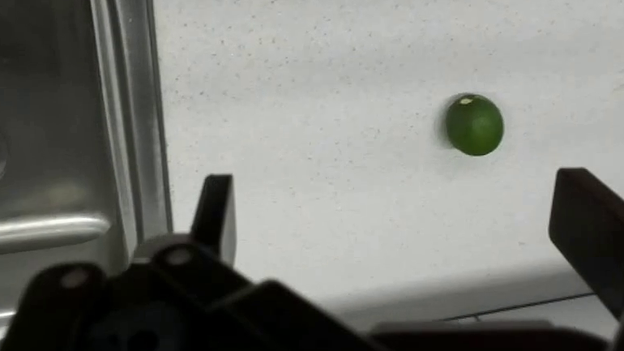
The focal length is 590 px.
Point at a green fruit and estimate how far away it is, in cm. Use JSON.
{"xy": [476, 124], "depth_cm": 59.4}
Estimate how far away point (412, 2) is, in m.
0.558
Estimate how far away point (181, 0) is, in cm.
50.6
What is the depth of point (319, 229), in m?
0.666
